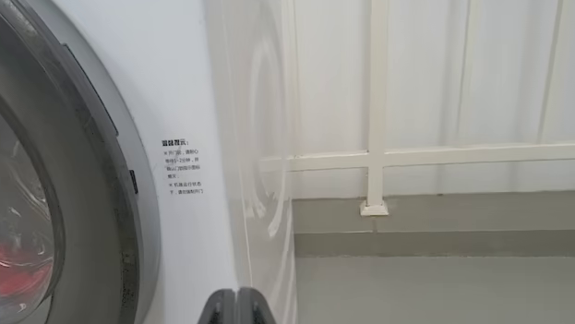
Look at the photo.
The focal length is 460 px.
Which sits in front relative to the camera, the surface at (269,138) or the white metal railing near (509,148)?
surface at (269,138)
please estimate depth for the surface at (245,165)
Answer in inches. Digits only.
17.5
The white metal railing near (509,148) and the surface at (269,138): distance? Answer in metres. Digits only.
0.945
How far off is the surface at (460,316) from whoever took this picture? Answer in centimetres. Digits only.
96.4
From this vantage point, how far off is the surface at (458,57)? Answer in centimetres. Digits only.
138.5
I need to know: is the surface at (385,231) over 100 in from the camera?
No
